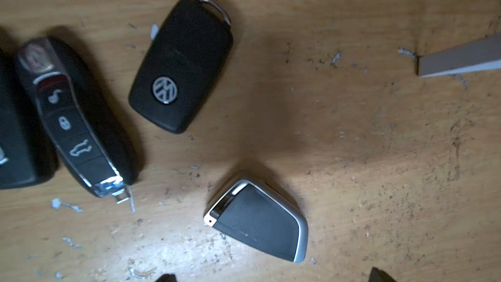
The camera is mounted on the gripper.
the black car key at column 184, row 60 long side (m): 0.07
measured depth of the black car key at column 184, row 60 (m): 0.11
